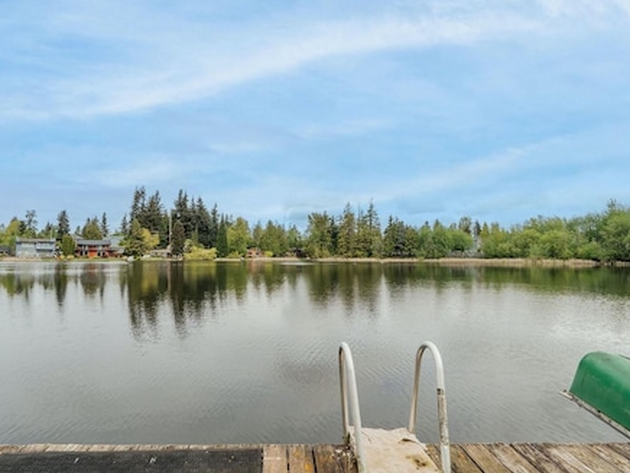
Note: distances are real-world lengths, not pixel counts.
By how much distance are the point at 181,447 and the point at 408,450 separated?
6.94ft

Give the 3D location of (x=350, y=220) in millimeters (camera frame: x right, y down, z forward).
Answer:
(5861, -2704, 78712)

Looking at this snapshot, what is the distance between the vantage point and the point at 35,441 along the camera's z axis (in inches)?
265

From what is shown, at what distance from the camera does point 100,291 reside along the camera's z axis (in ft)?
86.0

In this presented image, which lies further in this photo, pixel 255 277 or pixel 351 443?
pixel 255 277

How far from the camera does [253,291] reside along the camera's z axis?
1064 inches

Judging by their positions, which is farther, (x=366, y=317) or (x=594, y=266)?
(x=594, y=266)

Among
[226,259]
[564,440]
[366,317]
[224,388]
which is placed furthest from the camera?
[226,259]

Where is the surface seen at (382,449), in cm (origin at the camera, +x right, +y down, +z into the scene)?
(56, 181, 404)

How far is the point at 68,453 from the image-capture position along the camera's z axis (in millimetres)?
4309

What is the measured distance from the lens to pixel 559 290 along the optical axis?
94.1 ft

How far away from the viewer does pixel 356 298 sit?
23.8 m

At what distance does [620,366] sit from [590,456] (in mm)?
1424

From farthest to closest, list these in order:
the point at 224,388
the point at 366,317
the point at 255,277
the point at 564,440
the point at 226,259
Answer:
1. the point at 226,259
2. the point at 255,277
3. the point at 366,317
4. the point at 224,388
5. the point at 564,440

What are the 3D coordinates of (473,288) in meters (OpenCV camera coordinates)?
(9.88, 3.25, 29.89)

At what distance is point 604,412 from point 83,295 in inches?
974

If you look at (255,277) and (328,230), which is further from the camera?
(328,230)

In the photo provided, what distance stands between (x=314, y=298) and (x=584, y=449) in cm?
1921

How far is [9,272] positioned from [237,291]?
1127 inches

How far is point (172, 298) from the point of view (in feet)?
75.1

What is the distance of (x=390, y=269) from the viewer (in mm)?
51829

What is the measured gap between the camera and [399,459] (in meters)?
3.88

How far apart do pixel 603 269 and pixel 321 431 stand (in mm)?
54726
